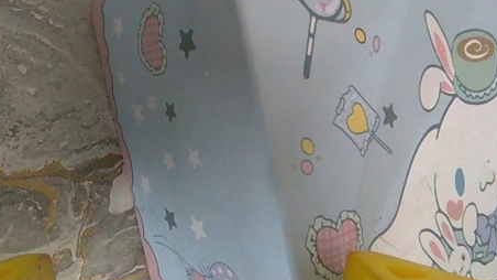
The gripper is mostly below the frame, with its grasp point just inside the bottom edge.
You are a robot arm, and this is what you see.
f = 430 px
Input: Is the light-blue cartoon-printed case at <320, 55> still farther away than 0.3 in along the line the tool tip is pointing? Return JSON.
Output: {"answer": true}
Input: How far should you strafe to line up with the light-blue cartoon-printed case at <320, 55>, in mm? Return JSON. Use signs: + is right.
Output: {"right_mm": 26}
